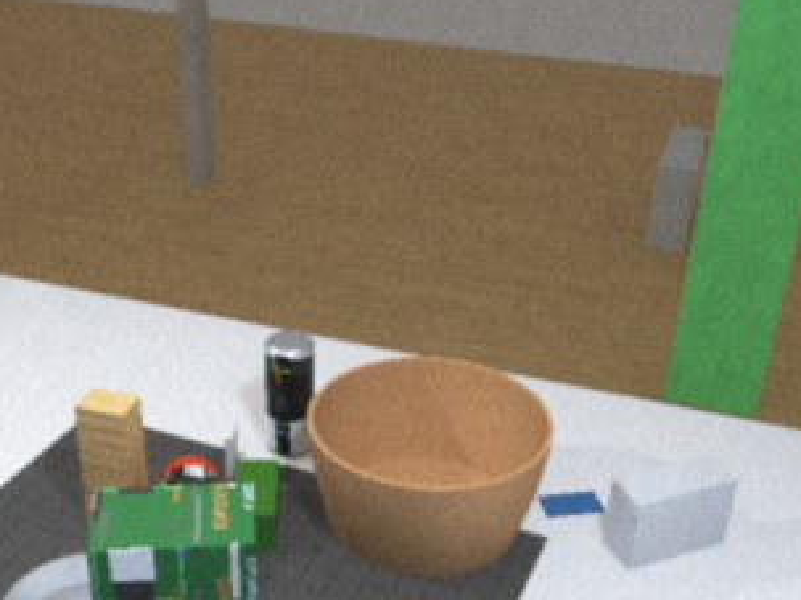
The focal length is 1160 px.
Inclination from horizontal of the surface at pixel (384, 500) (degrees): 84
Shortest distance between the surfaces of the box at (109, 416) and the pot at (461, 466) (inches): 6
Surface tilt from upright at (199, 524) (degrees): 90
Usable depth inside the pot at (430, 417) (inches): 4
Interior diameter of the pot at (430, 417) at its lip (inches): 9
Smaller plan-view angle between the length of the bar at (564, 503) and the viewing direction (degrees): 76
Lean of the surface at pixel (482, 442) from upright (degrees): 14
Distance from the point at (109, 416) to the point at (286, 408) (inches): 8
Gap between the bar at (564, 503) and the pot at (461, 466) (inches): 1
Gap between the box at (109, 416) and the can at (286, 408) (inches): 6
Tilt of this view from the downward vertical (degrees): 63
